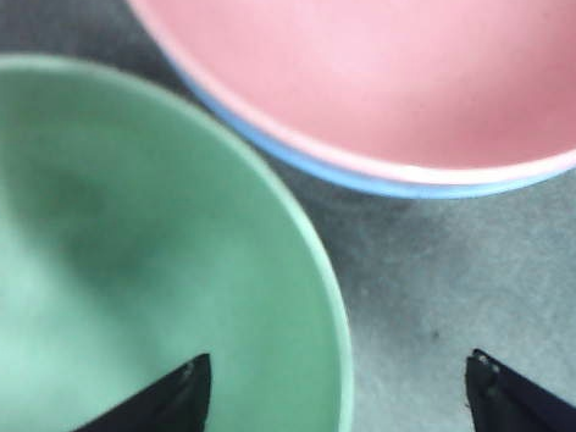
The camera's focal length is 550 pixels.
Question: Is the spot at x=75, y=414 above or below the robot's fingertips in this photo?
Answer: below

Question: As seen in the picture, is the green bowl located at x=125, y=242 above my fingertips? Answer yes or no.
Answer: yes

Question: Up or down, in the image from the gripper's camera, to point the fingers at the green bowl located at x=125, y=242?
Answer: up

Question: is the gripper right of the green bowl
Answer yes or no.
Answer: yes

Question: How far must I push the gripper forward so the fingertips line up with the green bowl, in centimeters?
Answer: 6.3 cm

